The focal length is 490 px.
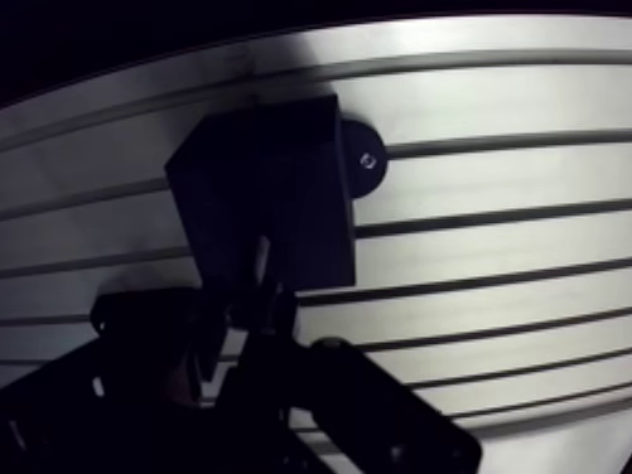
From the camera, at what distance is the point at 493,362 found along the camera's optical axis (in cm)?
35.3

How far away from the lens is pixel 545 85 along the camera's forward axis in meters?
0.237

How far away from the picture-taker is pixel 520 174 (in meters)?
0.267

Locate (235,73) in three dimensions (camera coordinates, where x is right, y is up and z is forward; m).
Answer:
(-0.043, 0.087, 0.245)

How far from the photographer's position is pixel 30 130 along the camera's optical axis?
0.878 feet

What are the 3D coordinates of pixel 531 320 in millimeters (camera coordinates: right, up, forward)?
(159, -61, 328)

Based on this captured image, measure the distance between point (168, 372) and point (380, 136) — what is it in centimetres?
18.5

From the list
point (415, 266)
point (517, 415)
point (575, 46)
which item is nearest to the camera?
point (575, 46)

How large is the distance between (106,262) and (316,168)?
19.8 cm

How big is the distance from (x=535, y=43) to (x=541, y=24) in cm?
1.1

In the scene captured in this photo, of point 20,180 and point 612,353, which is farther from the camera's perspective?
point 612,353

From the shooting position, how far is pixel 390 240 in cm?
29.7

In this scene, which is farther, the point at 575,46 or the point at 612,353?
the point at 612,353

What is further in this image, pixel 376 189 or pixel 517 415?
pixel 517 415

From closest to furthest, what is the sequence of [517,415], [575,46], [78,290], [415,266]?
[575,46]
[415,266]
[78,290]
[517,415]

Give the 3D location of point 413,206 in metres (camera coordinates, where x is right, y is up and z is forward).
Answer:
(0.057, 0.018, 0.283)

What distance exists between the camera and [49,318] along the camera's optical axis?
1.169 feet

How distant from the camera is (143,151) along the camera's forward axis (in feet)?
0.886

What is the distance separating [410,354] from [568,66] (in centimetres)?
23.1

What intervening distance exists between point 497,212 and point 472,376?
0.153 m

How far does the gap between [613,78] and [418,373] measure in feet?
0.841

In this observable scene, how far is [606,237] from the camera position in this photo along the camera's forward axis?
28.8 centimetres

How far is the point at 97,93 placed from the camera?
0.251 meters
